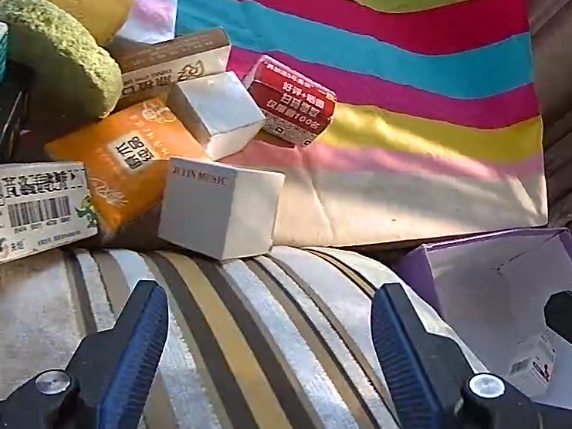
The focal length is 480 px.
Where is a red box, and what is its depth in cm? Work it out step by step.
Position in the image: (291, 101)
Edge pixels: (241, 80), (326, 128)
Span in the image = sqrt((326 - 241)^2 + (128 - 80)^2) = 98 px
Real span ≈ 6.1 cm
Distance = focal length * real span / span in the image = 480 * 6.1 / 98 = 29.9 cm
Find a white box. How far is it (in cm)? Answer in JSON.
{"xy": [219, 207], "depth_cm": 20.2}
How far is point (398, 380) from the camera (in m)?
0.091
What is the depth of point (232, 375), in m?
0.139
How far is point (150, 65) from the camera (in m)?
0.243
